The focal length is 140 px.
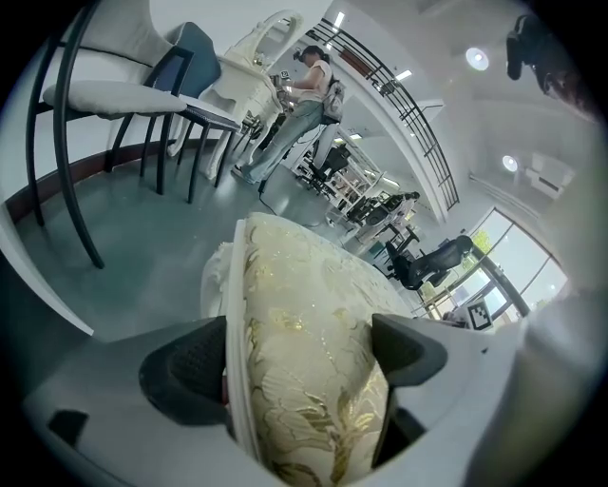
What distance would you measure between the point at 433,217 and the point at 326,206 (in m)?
4.767

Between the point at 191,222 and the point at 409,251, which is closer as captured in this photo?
the point at 191,222

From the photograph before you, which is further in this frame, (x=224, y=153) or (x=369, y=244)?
(x=369, y=244)

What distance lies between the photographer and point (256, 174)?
1216mm

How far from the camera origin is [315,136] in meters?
2.917

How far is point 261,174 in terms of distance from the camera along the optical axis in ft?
4.068

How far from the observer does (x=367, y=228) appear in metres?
2.798

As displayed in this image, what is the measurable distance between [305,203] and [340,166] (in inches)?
57.82

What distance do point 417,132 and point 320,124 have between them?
13.491 ft

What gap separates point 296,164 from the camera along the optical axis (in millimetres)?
3336

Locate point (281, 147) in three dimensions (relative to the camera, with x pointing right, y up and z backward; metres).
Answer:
(-0.196, 0.865, -1.117)

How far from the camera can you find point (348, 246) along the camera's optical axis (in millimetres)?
1955

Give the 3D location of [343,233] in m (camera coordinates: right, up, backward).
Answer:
(0.644, 0.206, -2.299)

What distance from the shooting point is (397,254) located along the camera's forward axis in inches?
57.95

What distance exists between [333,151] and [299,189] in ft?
3.746

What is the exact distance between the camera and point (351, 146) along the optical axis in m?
3.398

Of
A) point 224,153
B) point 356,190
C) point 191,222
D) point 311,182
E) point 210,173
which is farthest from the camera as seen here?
point 356,190
